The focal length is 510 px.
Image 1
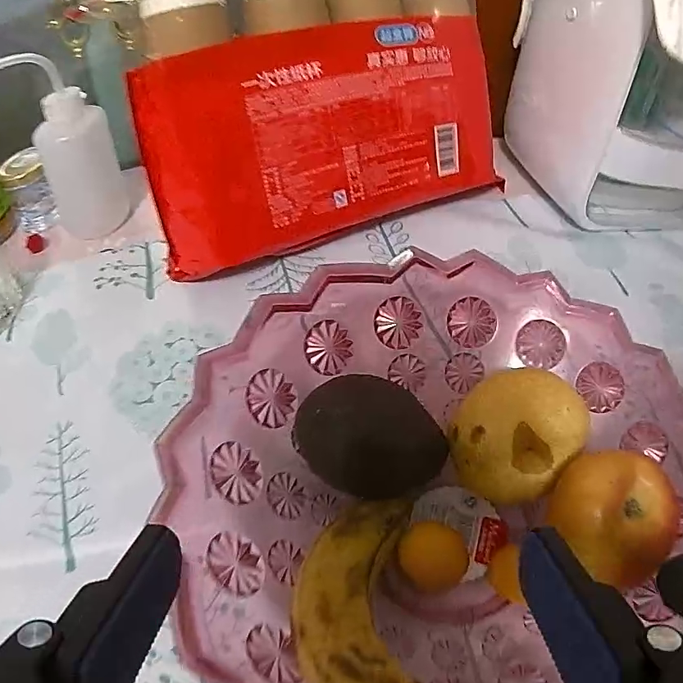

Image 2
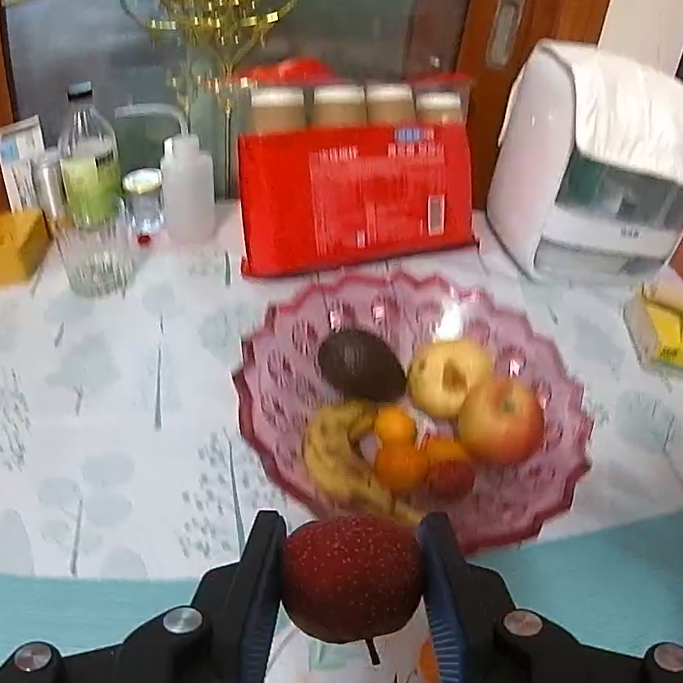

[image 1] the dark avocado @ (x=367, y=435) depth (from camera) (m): 0.22
